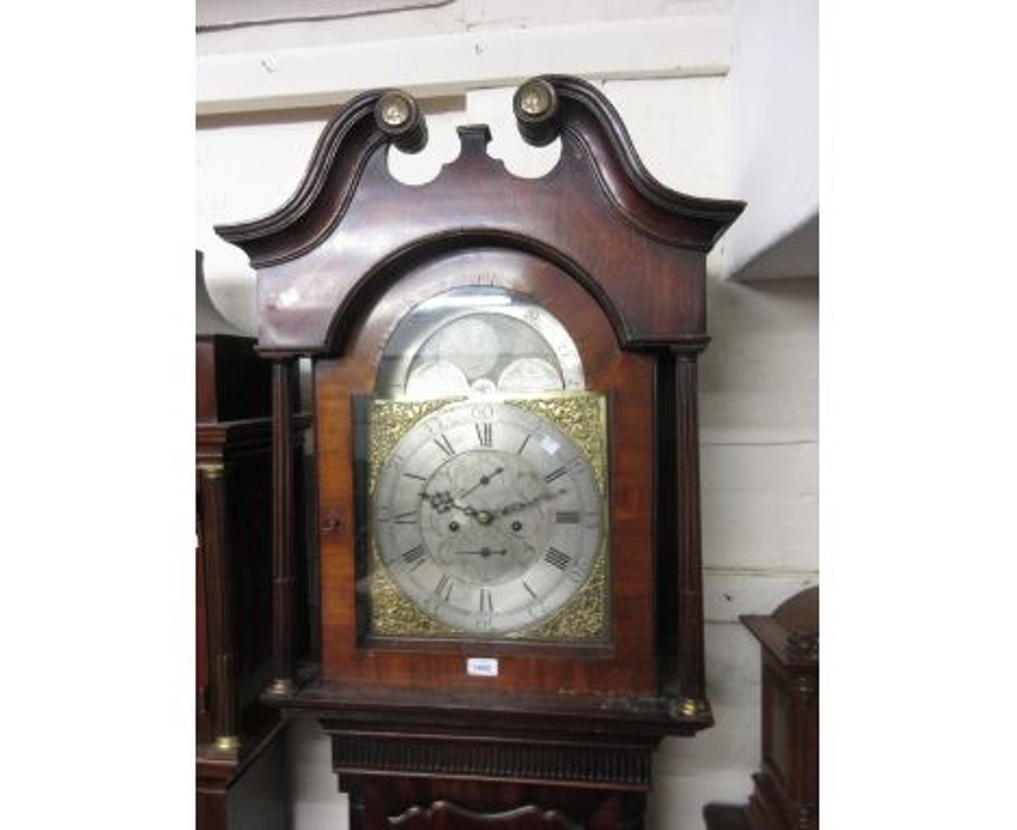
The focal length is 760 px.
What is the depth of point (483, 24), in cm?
132.1
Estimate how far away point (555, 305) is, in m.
1.010
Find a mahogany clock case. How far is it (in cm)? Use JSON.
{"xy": [557, 266], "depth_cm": 101.0}
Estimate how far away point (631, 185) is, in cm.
95.8
